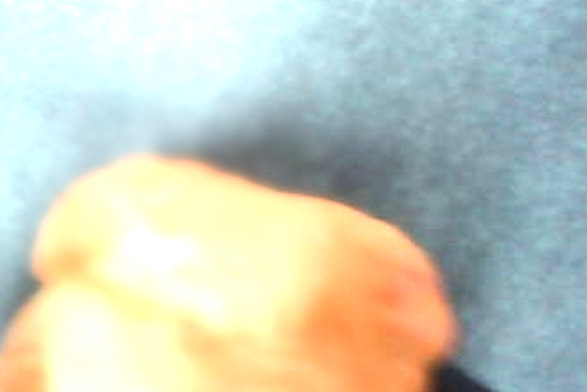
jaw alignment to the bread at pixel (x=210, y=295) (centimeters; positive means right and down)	0.2, -2.4
